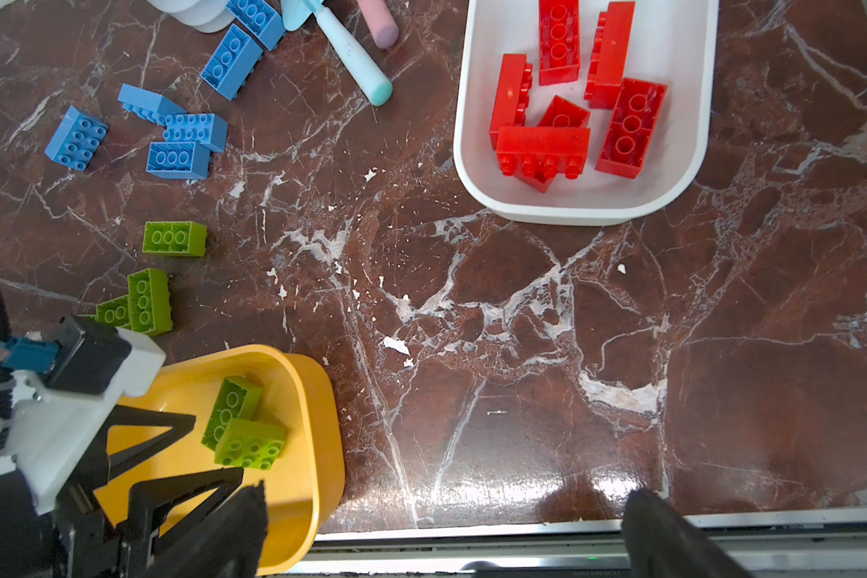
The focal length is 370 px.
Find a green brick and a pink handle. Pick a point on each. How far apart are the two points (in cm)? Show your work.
Green brick: at (148, 283), depth ≈ 39.5 cm
Pink handle: at (383, 27), depth ≈ 34.4 cm
Gap across the image ≈ 34.4 cm
Depth gap = 39.5 - 34.4 = 5.1 cm
Straight-line distance = √(gap across the image² + depth gap²) = √(34.4² + 5.1²) = 34.8 cm
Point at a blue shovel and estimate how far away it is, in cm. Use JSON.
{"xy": [296, 2], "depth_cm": 36.7}
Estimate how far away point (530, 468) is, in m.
0.298
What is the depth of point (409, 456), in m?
0.324
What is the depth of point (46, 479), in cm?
19.8
